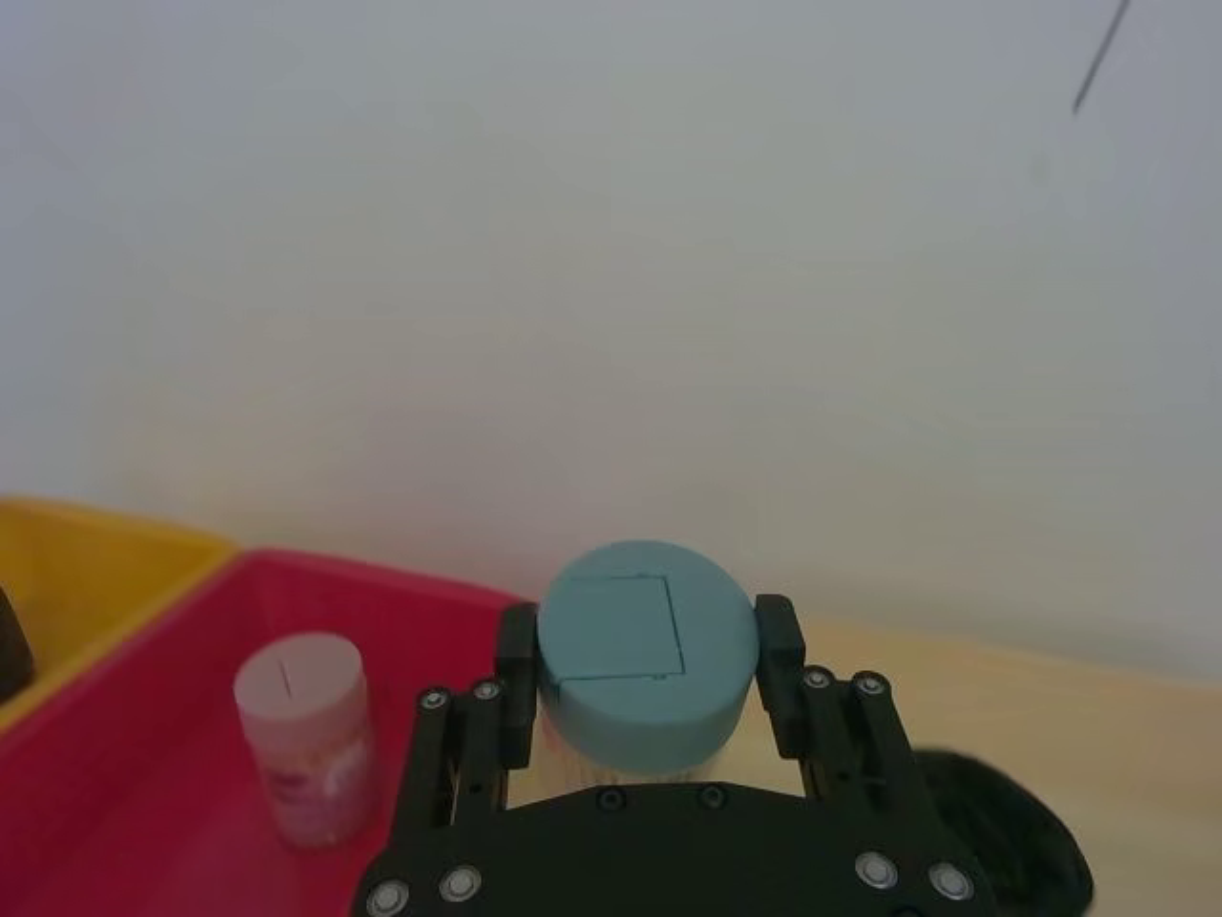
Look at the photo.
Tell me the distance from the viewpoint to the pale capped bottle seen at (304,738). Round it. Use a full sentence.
The estimated depth of the pale capped bottle seen at (304,738) from the camera is 29 centimetres.
